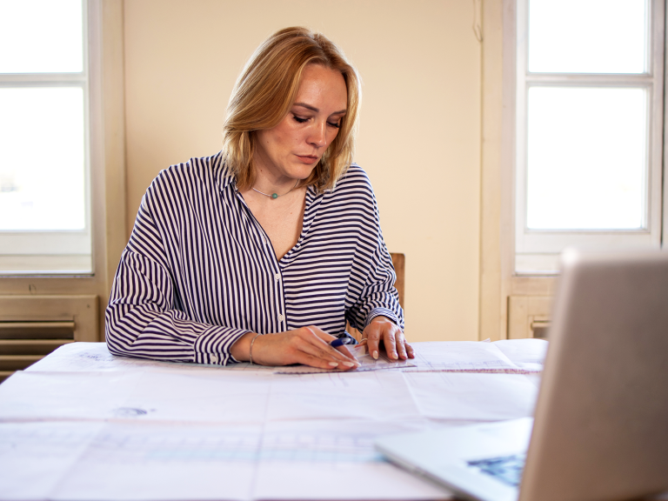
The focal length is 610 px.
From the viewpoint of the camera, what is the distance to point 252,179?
4.83 feet

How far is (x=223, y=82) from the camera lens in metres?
2.18

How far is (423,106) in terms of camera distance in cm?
224

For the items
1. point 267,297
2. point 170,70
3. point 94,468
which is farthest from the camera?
point 170,70

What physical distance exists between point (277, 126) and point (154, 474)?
0.92 m

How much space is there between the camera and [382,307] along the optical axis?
141cm

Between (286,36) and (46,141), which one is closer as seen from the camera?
(286,36)

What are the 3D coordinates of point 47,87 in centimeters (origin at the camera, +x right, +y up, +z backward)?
(-109, 62, -227)

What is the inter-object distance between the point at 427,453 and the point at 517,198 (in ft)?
6.17

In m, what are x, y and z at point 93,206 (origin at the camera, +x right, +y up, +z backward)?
(-0.86, 0.16, -2.15)

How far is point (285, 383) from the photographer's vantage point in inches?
38.5

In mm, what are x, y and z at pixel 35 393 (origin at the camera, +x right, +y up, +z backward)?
(-448, -215, -900)

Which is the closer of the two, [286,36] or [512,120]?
[286,36]

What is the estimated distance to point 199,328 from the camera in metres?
1.15

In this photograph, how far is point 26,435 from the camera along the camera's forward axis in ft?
2.42

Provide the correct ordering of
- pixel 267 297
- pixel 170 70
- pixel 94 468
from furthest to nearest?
pixel 170 70 > pixel 267 297 > pixel 94 468

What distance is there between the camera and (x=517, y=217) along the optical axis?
241 centimetres

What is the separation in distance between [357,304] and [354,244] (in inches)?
6.0

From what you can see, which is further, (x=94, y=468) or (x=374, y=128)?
(x=374, y=128)

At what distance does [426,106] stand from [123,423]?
69.0 inches

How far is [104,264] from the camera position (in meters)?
2.17

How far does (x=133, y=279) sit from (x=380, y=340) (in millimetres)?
515

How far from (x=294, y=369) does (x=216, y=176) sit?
21.8 inches
